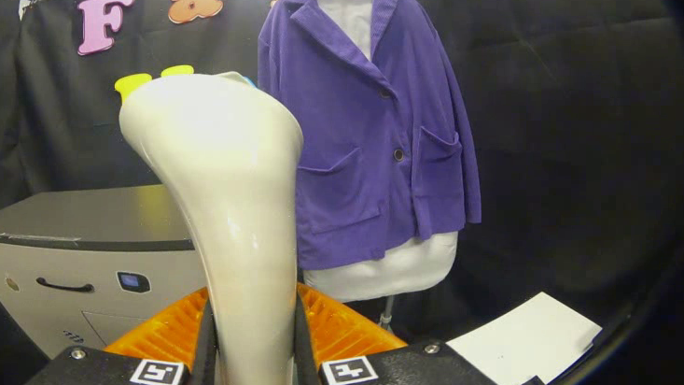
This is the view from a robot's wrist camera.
**camera-to-point (243, 29) minus camera-to-white padded form near (392, 269) in centimetres? Round it. Return JSON.**
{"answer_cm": 39}

**closest to cam between the dark tabletop near (84, 218) and the single purple corduroy jacket near (369, 124)? Return JSON.**
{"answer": "dark tabletop"}

**How far away does point (355, 8) sit from the point where this was shot in centimetres? Round it. Return JSON.**
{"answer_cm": 51}

**From this vantage point, how far off is point (117, 290) in centimetres? Round it. Return JSON.**
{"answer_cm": 31}

**Which is nearer in depth, point (52, 209) or point (280, 344)? Return JSON.**
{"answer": "point (280, 344)"}

